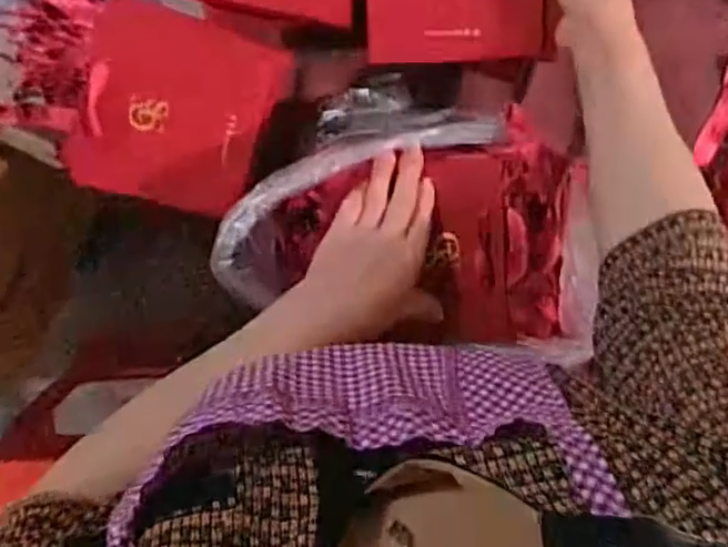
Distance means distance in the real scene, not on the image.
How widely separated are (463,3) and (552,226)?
19.7 centimetres

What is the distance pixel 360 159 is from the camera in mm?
544

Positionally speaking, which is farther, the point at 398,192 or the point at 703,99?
the point at 703,99

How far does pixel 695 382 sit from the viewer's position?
0.329 m

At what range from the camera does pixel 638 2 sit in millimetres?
617

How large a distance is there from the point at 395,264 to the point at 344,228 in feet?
0.168

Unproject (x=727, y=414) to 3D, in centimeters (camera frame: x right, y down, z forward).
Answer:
(15.9, 6.2, 30.1)

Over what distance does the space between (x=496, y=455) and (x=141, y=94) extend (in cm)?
42.7

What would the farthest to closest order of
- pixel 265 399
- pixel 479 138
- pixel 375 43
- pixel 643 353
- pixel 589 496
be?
pixel 375 43, pixel 479 138, pixel 643 353, pixel 265 399, pixel 589 496

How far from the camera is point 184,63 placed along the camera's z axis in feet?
1.869

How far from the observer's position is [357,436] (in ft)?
1.047

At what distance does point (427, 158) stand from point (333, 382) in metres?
0.253

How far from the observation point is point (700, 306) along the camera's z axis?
388 mm

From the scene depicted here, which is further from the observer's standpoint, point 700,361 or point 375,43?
point 375,43

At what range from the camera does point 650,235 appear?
0.447 m

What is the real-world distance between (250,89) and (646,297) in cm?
35.9

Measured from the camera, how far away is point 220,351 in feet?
1.478

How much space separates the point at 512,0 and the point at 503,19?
15mm

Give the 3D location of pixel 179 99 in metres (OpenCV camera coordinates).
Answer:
(-0.154, -0.145, 0.576)

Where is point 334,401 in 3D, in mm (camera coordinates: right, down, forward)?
(-15, 64, 347)

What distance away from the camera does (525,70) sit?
2.004 feet

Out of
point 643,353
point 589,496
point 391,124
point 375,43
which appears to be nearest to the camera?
point 589,496
